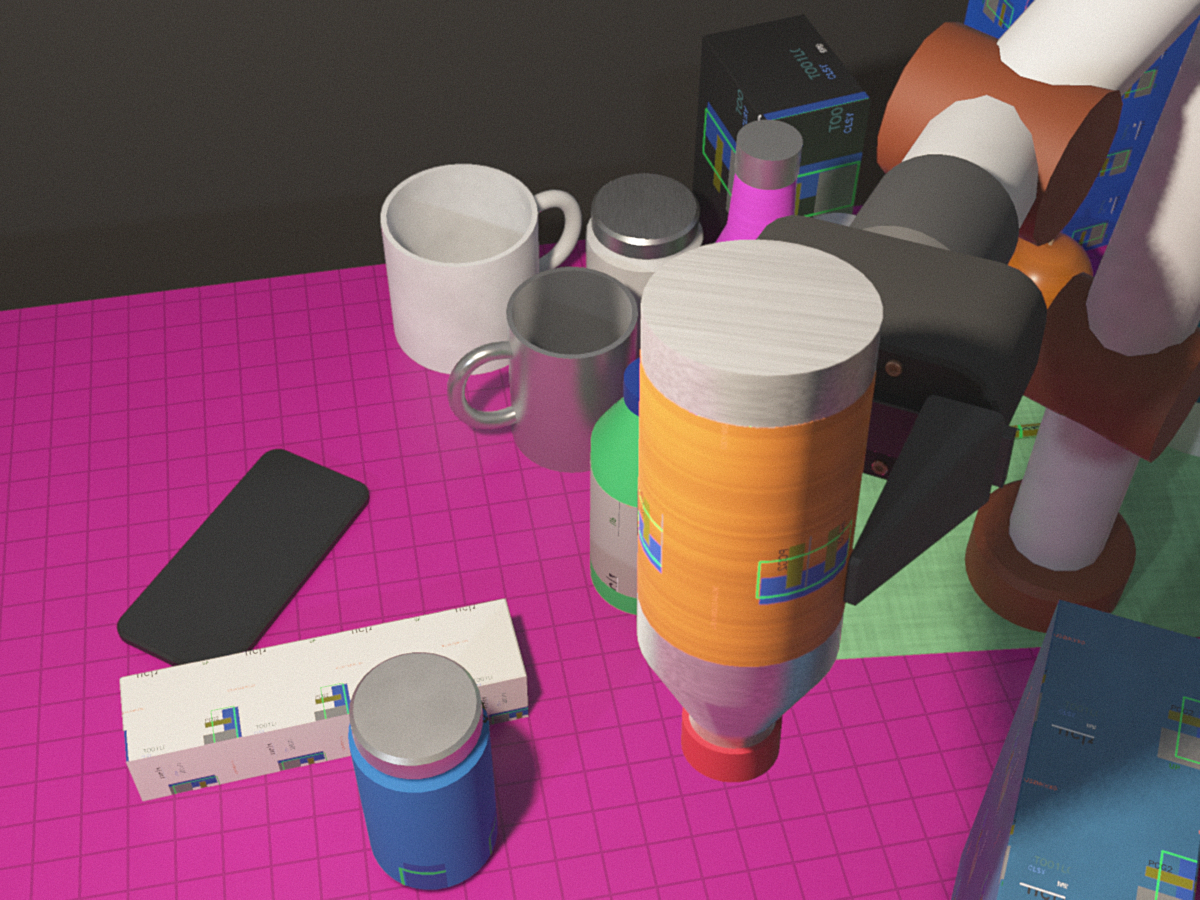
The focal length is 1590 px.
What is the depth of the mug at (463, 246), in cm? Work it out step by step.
Actual size ≈ 11.7 cm
Edges: (397, 338), (513, 177)
Size in pixels = √((513 - 397)² + (338 - 177)²) = 198 px
Distance from the camera = focal length × actual size / size in pixels = 1590 × 11.7 / 198 = 94.0 cm
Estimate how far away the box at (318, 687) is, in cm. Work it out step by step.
Actual size ≈ 5.9 cm
Edges: (308, 639), (334, 758)
Size in pixels = √((334 - 308)² + (758 - 639)²) = 122 px
Distance from the camera = focal length × actual size / size in pixels = 1590 × 5.9 / 122 = 76.9 cm
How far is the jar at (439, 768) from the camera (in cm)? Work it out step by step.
Actual size ≈ 5.7 cm
Edges: (356, 779), (491, 762)
Size in pixels = √((491 - 356)² + (779 - 762)²) = 136 px
Distance from the camera = focal length × actual size / size in pixels = 1590 × 5.7 / 136 = 66.6 cm
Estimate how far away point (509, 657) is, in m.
0.77
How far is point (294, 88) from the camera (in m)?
1.25
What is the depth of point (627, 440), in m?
0.75
